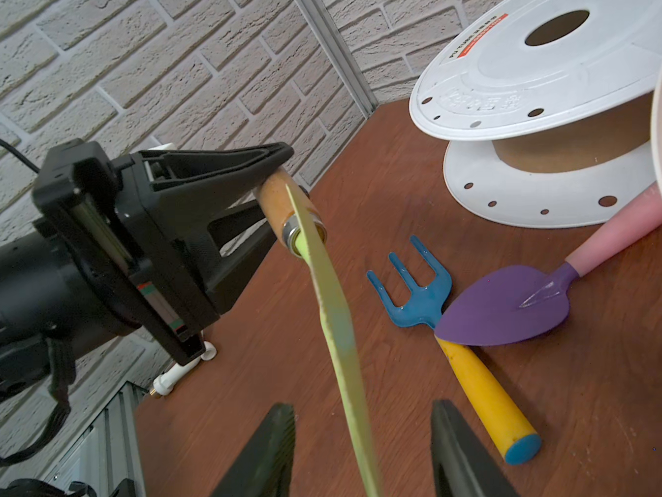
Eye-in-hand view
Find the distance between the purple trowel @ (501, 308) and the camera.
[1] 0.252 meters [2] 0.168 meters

[1]

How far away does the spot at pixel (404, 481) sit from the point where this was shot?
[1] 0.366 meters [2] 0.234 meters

[2]

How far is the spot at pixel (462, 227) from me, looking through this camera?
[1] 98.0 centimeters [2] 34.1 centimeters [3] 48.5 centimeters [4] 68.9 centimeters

[2]

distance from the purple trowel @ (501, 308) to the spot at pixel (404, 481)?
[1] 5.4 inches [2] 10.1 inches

[1]

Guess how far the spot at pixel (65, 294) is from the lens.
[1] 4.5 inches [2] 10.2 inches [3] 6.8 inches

[3]

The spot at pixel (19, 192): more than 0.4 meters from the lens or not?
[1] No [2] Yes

[2]

